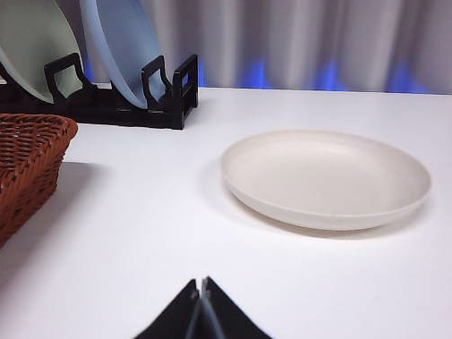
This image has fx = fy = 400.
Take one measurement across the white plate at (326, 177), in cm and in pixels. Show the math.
Physical size ≈ 18.9 cm
Opposite edges: (221, 176), (430, 186)
Size in pixels = √((430 - 221)² + (186 - 176)²) = 209 px
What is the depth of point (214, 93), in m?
0.729
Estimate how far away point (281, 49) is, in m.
0.732
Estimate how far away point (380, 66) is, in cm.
71.5
